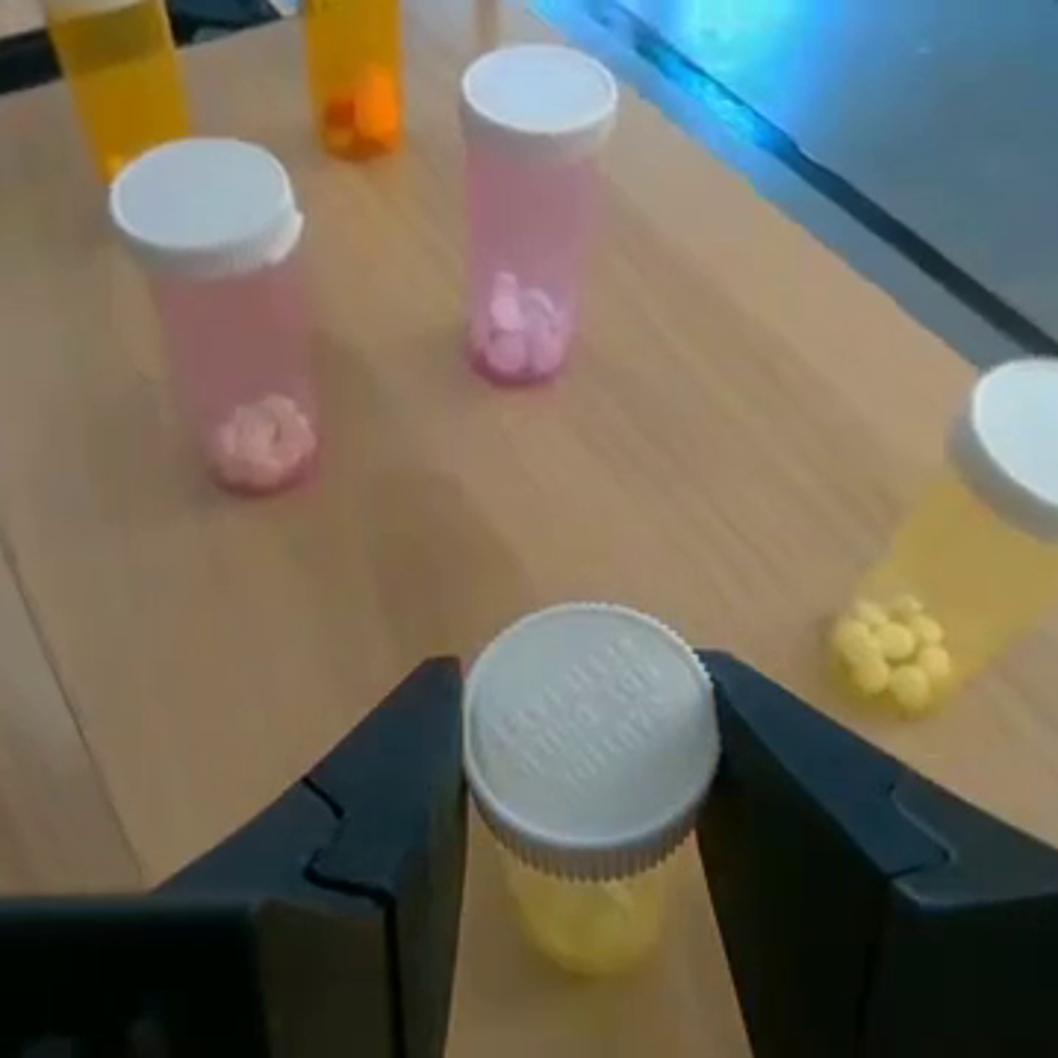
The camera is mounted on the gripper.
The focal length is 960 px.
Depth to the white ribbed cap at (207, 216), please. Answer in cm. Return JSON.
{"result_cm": 13.8}
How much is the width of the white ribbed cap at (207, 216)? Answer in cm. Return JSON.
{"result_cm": 2.5}
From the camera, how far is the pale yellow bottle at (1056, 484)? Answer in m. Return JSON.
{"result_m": 0.115}
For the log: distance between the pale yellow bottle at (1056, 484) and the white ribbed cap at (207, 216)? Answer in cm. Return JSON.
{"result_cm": 11.9}
